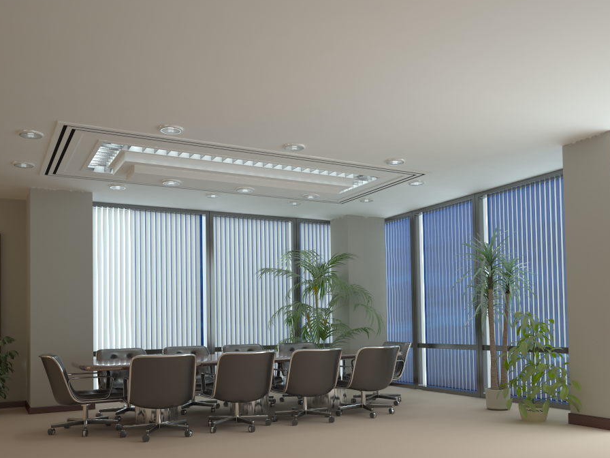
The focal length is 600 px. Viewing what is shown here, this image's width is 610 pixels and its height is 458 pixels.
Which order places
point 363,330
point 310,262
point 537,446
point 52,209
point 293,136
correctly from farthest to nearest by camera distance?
point 310,262, point 363,330, point 52,209, point 293,136, point 537,446

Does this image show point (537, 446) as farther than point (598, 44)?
Yes

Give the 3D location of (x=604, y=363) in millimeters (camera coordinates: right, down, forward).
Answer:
(3069, 1368, 5962)

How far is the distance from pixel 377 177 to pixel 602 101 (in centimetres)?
317

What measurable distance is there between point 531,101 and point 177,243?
20.4 ft

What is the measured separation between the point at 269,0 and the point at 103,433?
4.75 metres

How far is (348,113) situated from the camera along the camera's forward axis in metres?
5.65

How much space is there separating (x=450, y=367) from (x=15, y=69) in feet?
24.1

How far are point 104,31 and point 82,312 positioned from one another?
519 centimetres

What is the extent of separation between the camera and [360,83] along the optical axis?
498 centimetres

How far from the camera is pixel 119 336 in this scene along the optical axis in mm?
9286

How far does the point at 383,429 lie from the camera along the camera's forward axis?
6.16m

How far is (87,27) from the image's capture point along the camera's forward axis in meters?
4.06

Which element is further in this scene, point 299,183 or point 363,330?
point 363,330

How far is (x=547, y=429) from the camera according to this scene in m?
5.95

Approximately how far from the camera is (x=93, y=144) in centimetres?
650

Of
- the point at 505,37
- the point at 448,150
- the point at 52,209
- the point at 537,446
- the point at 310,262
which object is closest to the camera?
the point at 505,37

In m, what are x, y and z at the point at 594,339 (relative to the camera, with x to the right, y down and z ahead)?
(3.02, 1.14, 6.09)

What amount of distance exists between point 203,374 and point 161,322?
10.6ft

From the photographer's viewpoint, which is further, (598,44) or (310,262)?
(310,262)

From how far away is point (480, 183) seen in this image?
8.44m

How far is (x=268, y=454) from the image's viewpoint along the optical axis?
5.04 m

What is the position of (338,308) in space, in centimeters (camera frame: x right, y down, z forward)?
(60, 142, 1068)
